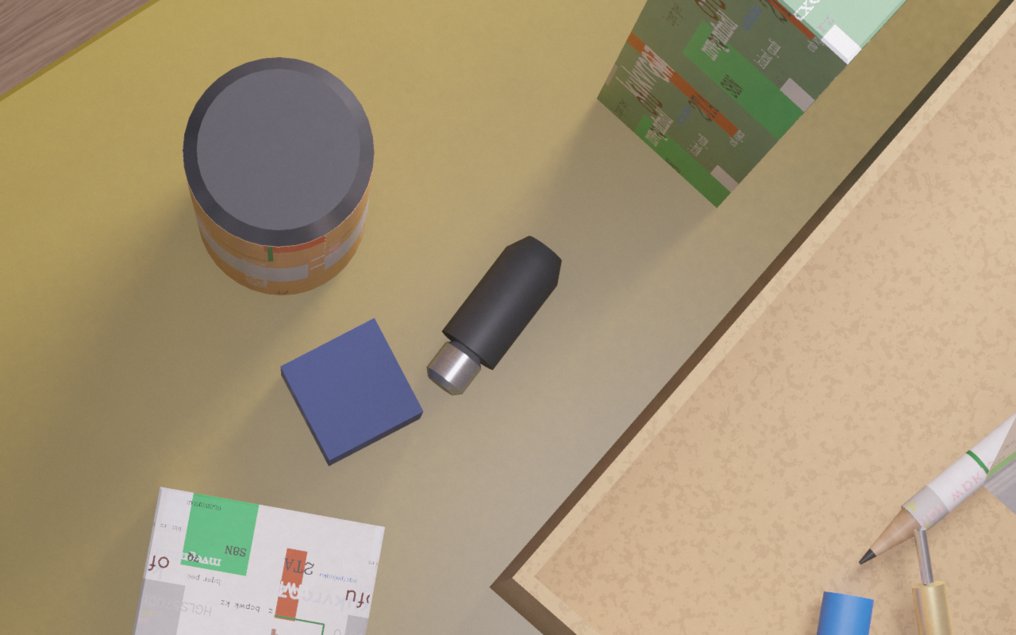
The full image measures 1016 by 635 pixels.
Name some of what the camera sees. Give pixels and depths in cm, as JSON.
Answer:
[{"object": "block", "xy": [351, 391], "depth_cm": 103.0}, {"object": "plug", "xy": [495, 313], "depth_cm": 104.7}]

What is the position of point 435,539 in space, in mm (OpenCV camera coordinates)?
(-23, 69, 1059)

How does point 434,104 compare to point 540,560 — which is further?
point 434,104

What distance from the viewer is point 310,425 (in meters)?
1.029

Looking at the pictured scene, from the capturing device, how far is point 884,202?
42.33 inches

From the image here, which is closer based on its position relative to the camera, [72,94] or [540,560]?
[540,560]

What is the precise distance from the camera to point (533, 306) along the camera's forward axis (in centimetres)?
105.2

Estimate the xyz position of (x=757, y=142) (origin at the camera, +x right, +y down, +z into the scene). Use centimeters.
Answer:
(7.1, -4.9, 95.5)

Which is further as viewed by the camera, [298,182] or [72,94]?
[72,94]

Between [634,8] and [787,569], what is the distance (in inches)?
7.28

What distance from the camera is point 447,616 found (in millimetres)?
1057

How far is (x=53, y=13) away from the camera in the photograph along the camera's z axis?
1821 millimetres

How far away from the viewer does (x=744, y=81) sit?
0.907 meters

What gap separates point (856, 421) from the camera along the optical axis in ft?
3.503

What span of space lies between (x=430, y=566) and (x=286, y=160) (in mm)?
178

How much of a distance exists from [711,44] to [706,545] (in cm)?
21.5

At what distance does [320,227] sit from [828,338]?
0.207 meters

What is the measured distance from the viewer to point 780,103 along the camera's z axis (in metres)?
0.897
